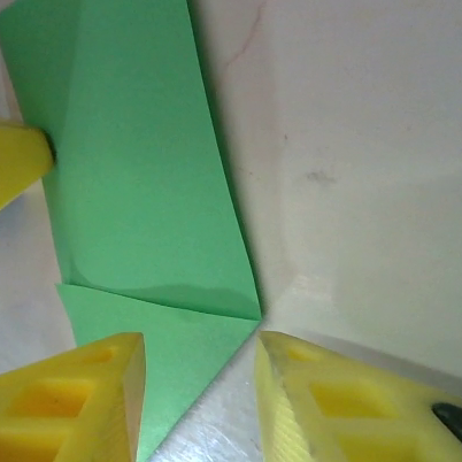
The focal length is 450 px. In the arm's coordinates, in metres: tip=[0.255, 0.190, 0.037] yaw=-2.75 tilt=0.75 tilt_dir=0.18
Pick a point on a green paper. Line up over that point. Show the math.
Green paper: pixel (190, 343)
Spot straight below the gripper: (267, 306)
Error right in the picture ~ -0.027 m
Error up in the picture ~ -0.024 m
Picture right, in the arm's axes = (cos(yaw), sin(yaw)) = (cos(-2.75), sin(-2.75)) = (-0.924, -0.382)
Picture up, in the arm's axes = (-sin(yaw), cos(yaw)) = (0.382, -0.924)
Move = error right * picture right + error up * picture up = -0.027 * (-0.924, -0.382) + (-0.024) * (0.382, -0.924) = (0.016, 0.032) m
Target = tip + move = (0.255, 0.190) + (0.016, 0.032) = (0.271, 0.222) m
Length of the move = sqrt(0.016**2 + 0.032**2) = 0.036 m
Lined up before the move (within 0.02 m)? 0.036 >= 0.02, so no
